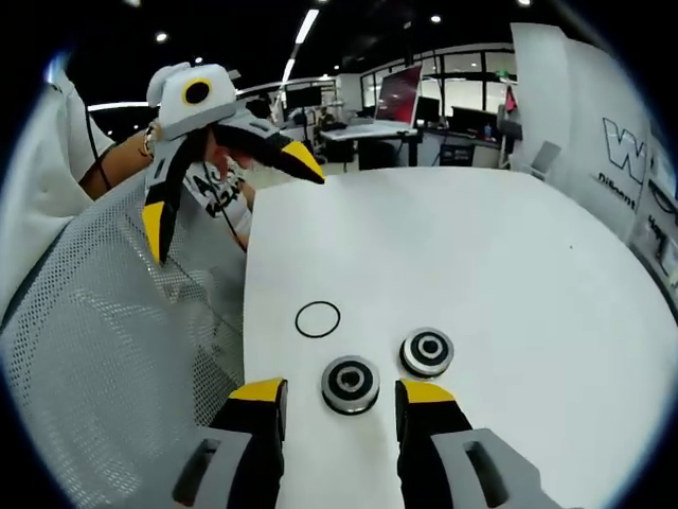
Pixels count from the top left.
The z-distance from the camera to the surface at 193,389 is 0.137 metres.
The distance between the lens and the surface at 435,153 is 1.706 metres.
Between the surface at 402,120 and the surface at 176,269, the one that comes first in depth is the surface at 176,269.
